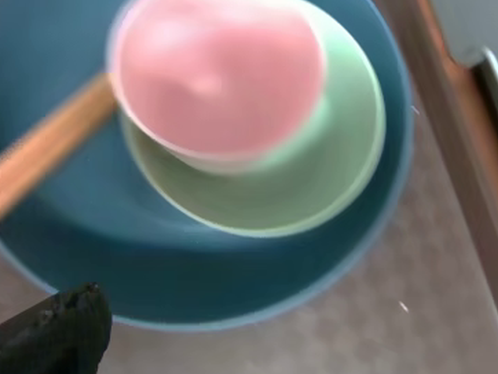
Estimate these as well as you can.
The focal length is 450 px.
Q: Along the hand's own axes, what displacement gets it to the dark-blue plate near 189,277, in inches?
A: Move the gripper 2in left, 3in down and 4in forward.
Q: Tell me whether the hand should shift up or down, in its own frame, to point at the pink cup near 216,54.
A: To aim directly at the pink cup near 216,54, the end effector must shift, in its own frame, up.
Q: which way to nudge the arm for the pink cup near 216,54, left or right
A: Hmm, left.
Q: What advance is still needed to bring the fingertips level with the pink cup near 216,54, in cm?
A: About 10cm, forward only.
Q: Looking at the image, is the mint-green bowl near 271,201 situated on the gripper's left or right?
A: Left!
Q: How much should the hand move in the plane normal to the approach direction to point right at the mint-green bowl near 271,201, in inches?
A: In gripper coordinates, pointing the fingers straight at the mint-green bowl near 271,201 calls for a shift of 1in left and 2in down.
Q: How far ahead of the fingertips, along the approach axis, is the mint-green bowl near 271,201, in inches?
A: Roughly 4in ahead of the tips.
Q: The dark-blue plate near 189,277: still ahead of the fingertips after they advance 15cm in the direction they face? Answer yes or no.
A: No.
